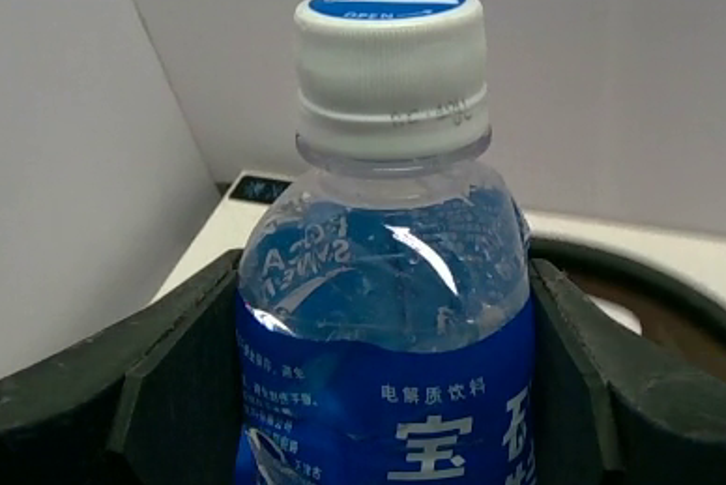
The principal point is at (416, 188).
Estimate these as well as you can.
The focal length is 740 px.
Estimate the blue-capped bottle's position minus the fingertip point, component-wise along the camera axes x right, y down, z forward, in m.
(0.001, 0.003, -0.040)
